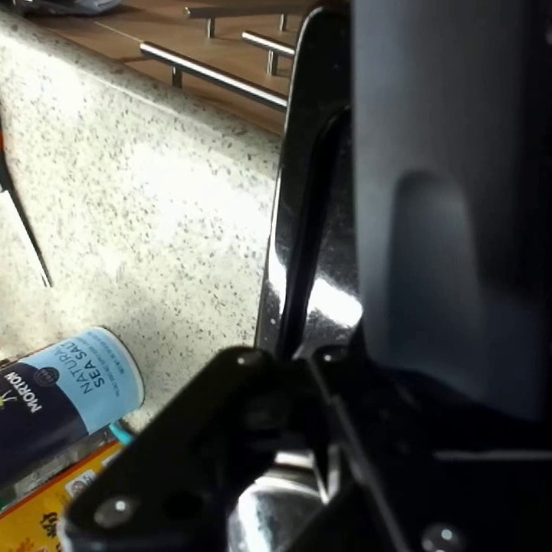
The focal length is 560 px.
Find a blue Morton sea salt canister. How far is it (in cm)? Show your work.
Position in the image: (8, 422)
Opposite edges: (11, 364), (61, 451)
Apparent span = √((61 − 11)² + (451 − 364)²) = 100 px
Actual span ≈ 7.8 cm
Depth = focal length × actual span ÷ apparent span = 560 × 7.8 ÷ 100 = 43.7 cm
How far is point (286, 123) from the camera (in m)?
0.212
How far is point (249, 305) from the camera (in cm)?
35.3
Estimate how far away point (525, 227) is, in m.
0.113
